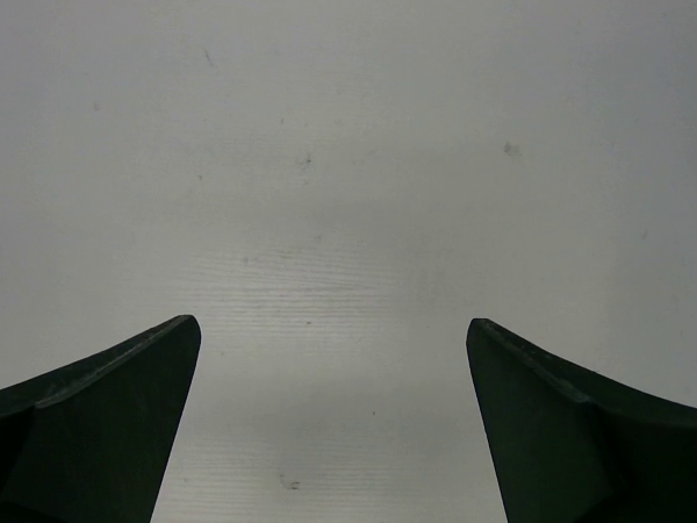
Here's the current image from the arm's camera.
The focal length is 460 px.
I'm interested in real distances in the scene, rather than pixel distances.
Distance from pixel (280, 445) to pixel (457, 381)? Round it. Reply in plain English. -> Roughly 16 cm in a straight line.
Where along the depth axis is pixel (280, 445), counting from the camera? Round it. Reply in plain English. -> Depth: 36 cm.
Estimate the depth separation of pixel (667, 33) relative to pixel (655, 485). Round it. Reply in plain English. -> Around 42 cm, I think.
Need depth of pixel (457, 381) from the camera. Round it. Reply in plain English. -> I'd say 39 cm.
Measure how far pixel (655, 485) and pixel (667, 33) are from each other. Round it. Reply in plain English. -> Looks like 58 cm.
